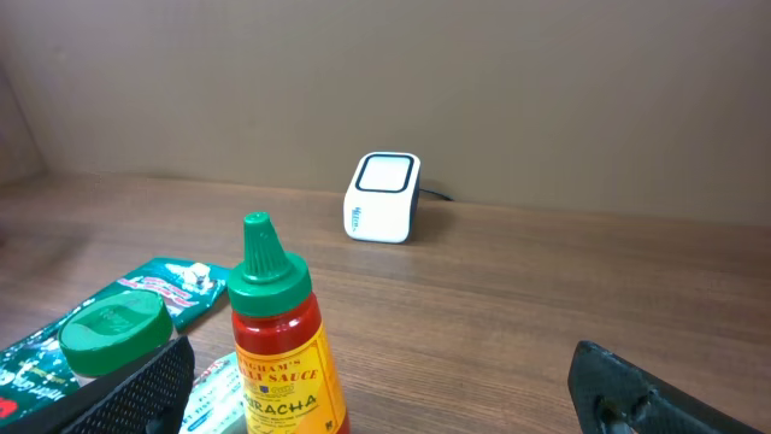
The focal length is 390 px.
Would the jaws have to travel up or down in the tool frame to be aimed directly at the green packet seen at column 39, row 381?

down

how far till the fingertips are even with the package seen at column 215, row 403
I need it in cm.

11.2

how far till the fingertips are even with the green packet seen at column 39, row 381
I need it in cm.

15.5

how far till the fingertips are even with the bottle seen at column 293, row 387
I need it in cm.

7.1

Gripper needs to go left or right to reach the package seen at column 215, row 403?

left

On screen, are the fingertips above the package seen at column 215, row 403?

yes

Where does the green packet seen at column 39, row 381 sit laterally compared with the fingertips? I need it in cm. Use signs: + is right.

-27.7

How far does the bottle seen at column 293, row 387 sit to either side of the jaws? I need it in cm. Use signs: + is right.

-4.5

